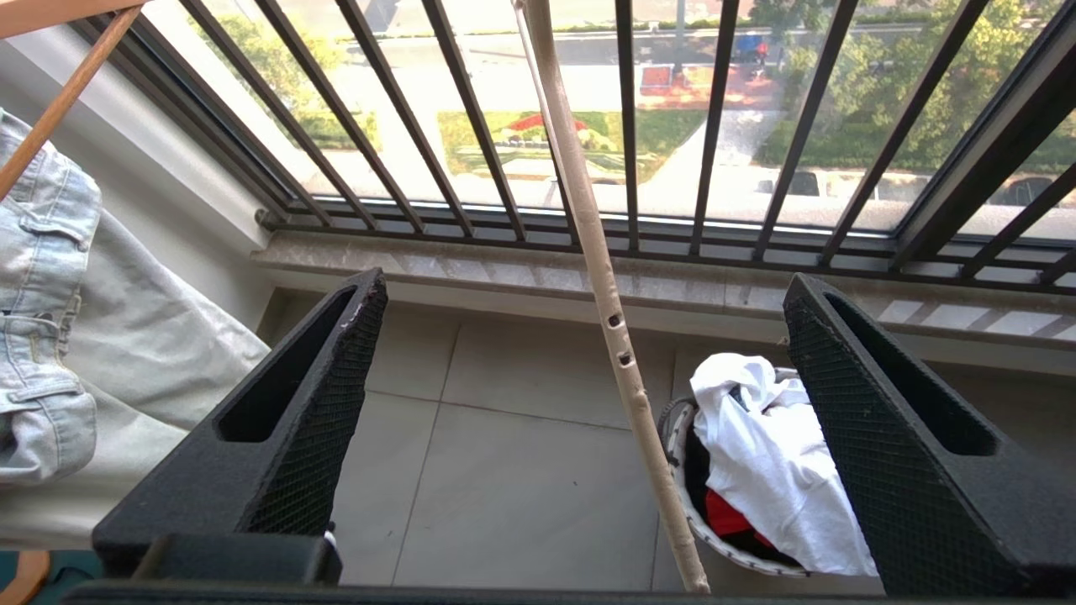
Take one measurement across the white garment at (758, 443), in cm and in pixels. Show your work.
Real size ≈ 38.3 cm
Endpoints: (723, 353), (808, 569)
Apparent size = sqrt((808 - 723)^2 + (569 - 353)^2) = 232 px
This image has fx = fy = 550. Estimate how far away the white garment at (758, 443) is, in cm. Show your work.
Distance from the camera = focal length * real size / apparent size = 550 * 38.3 / 232 = 90.8 cm
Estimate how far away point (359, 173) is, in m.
1.248
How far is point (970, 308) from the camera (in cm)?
108.9
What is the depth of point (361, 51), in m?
0.863
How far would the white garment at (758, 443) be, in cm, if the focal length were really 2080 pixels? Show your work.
Distance from the camera = focal length * real size / apparent size = 2080 * 38.3 / 232 = 343.4 cm
